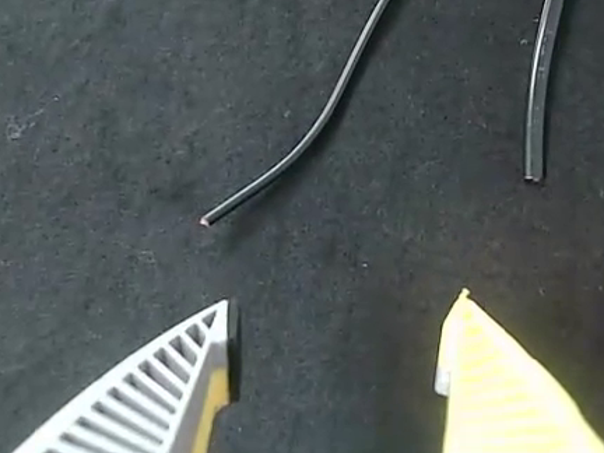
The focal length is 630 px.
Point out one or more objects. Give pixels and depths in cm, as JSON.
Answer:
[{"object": "black cloth", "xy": [45, 58], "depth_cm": 21.2}]

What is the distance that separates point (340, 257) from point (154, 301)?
0.054 meters

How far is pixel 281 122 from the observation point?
193 millimetres

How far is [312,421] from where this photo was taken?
0.165 meters

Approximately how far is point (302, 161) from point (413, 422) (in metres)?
0.078

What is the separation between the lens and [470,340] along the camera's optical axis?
4.59 inches

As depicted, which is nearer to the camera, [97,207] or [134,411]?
[134,411]

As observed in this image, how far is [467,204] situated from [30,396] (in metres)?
0.133

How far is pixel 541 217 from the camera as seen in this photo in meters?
0.174

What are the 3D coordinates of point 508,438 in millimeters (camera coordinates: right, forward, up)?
(29, 93, -30)

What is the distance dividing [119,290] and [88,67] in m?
0.078

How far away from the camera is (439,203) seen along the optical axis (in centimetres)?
17.9

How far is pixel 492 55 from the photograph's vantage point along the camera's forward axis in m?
0.191

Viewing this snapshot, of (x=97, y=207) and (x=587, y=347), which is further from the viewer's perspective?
(x=97, y=207)

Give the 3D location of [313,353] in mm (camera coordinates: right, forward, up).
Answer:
(3, 171, -34)

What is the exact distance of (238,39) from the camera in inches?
8.03

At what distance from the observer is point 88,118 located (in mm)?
202

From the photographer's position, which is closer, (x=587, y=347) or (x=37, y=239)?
(x=587, y=347)
